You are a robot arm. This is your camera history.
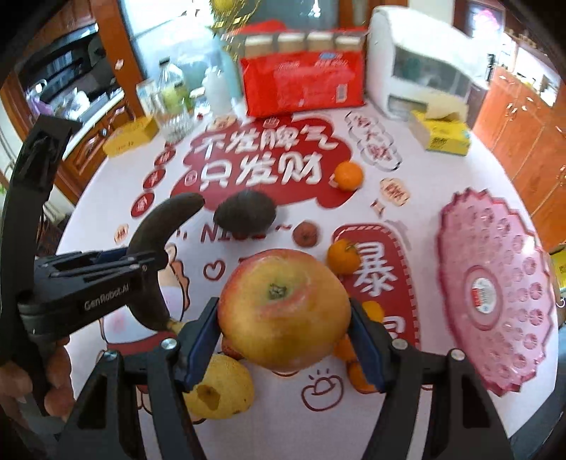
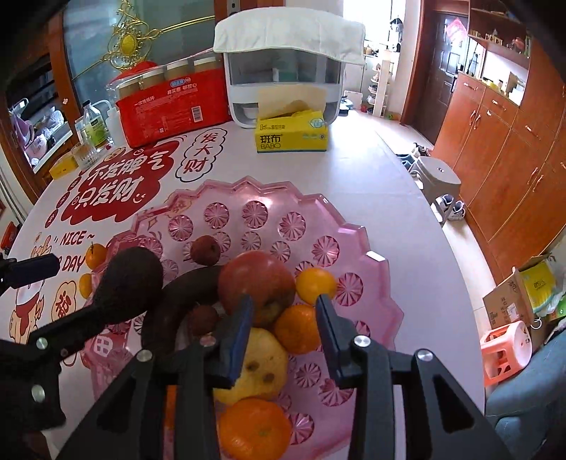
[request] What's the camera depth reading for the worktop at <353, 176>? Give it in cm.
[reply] 34 cm.
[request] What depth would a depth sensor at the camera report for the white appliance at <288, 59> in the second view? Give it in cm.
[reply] 32 cm.
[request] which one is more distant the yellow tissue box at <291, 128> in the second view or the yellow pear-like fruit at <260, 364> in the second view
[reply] The yellow tissue box.
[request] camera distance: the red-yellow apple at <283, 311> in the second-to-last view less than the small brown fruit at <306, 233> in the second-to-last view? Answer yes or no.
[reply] Yes.
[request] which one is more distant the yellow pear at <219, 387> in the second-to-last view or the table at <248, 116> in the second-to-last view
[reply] The table.
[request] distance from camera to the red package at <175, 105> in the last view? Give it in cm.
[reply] 40 cm.
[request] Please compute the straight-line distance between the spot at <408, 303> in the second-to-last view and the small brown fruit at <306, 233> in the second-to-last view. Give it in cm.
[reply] 15 cm.
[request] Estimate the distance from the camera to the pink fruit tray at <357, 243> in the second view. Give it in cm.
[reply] 18 cm.
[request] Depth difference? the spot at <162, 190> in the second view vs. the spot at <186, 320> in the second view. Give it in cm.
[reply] 14 cm.
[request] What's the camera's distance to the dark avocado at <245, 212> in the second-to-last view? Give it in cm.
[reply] 24 cm.
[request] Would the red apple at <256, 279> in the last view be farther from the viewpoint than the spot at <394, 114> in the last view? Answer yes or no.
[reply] No.
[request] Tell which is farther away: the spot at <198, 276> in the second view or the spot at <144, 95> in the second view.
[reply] The spot at <144, 95> in the second view.
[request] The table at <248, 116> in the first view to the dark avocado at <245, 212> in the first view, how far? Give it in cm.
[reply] 34 cm.
